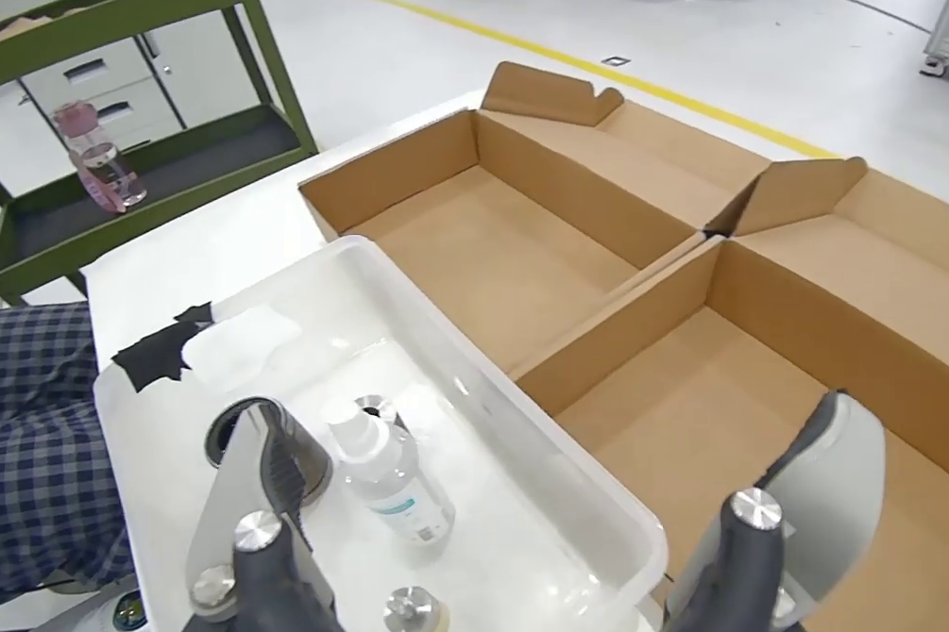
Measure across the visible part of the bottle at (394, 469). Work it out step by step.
Real size ≈ 3.4 cm
Edges: (354, 493), (418, 456)
Size in the image = sqrt((418 - 354)^2 + (493 - 456)^2) = 74 px
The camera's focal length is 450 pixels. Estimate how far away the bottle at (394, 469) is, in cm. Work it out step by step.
Depth = focal length * real size / size in the image = 450 * 3.4 / 74 = 20.7 cm
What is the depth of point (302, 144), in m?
0.91
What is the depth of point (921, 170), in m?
1.38
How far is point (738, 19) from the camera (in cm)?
226.1
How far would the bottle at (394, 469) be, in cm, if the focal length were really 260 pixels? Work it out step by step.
Depth = focal length * real size / size in the image = 260 * 3.4 / 74 = 11.9 cm
